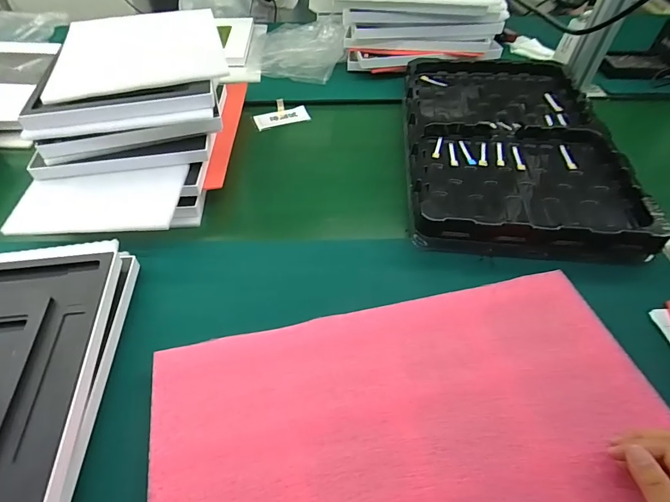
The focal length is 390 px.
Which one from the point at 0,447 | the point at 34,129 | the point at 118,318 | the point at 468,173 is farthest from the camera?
the point at 468,173

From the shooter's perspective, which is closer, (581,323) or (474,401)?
(474,401)

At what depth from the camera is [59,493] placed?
309mm

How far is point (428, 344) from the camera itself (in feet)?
1.415

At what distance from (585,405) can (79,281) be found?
1.773ft

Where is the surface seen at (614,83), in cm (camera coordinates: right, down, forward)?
(58.5, -35.3, 86.0)

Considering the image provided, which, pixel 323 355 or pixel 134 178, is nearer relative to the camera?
pixel 323 355

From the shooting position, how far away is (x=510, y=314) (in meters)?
0.459

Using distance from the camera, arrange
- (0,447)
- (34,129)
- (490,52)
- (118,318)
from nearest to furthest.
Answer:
1. (0,447)
2. (118,318)
3. (34,129)
4. (490,52)

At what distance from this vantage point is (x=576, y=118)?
2.251 ft

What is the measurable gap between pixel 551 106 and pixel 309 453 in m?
0.718

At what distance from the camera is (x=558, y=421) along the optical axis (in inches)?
15.05

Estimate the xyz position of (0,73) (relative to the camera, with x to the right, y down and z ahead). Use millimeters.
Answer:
(-748, -397, 824)

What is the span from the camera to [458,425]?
1.228 feet

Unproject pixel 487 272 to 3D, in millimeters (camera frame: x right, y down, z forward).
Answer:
(202, 29, 537)

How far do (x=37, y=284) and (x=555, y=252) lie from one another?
0.620 meters

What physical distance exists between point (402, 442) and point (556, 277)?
0.271m

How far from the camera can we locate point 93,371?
1.242 ft

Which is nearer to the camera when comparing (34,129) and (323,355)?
(323,355)

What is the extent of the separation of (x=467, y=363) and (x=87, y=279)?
1.391 feet

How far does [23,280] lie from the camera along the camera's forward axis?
1.403 feet

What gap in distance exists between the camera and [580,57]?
30.54 inches

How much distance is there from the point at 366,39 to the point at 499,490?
0.823m
